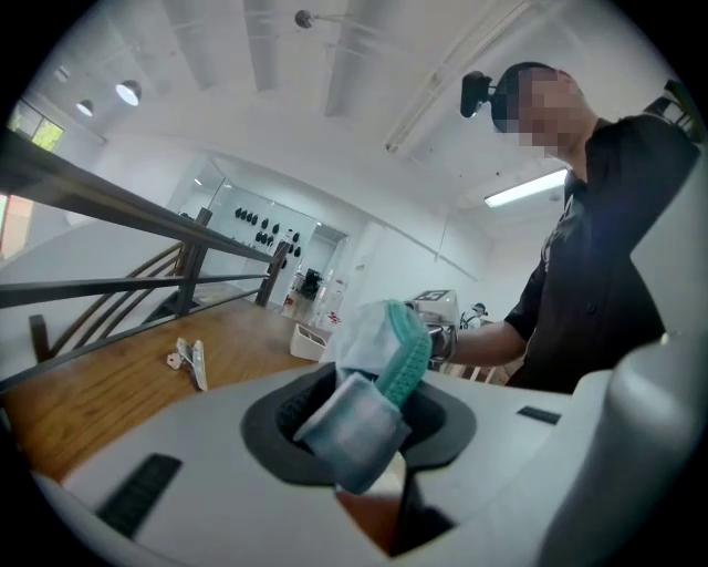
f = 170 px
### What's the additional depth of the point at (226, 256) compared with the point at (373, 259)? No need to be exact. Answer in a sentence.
My estimate is 3 ft.

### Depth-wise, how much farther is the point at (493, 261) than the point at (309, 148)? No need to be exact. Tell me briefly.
Approximately 3 ft.

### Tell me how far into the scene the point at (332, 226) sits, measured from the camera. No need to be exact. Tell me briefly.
13 ft from the camera.

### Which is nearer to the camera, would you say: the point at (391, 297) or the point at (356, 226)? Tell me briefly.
Should be the point at (391, 297).

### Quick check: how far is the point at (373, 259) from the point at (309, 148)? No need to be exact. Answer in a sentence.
It's about 6 ft.

